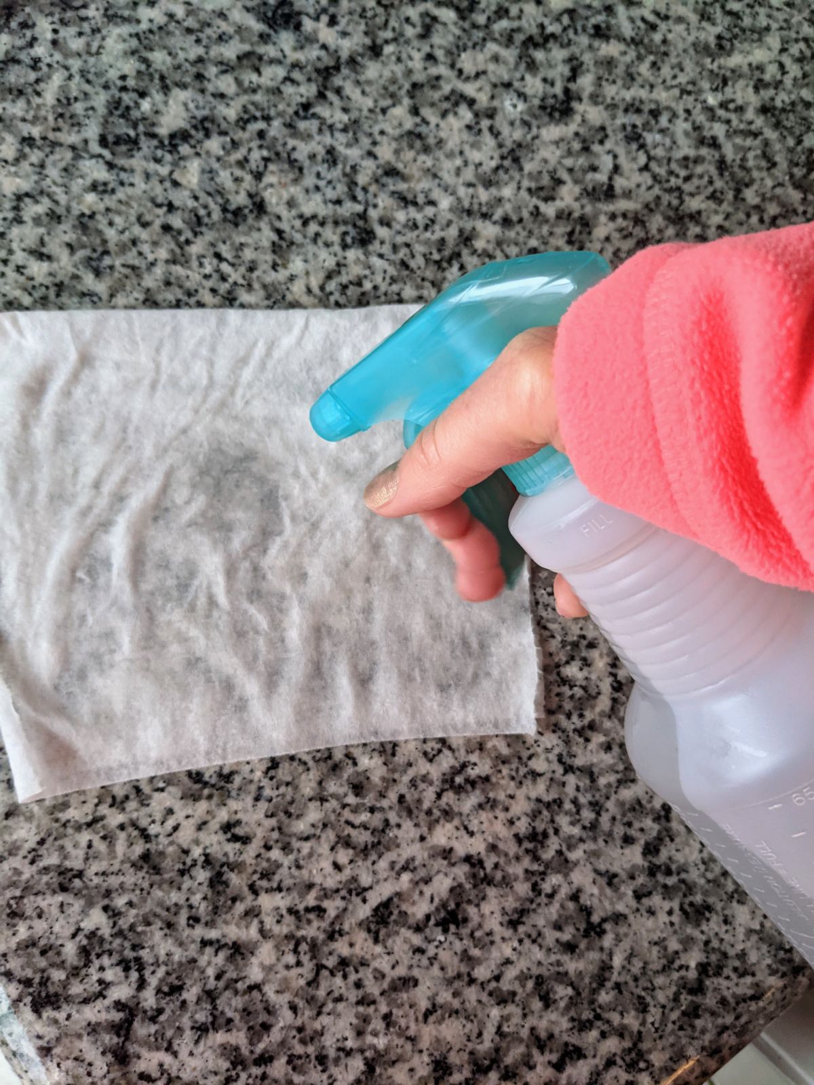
Estimate how far from the lens the turquoise spray nozzle is.
a. 30.1 centimeters b. 19.3 centimeters
=> a
How far apart are pixel (722,885) and the turquoise spray nozzle at (457,363) in real space, point to point?
a. 13.8 centimeters b. 23.5 centimeters
=> b
Give me the range from the camera to pixel (515,215).
a. 39.5 centimeters b. 76.8 centimeters
=> a
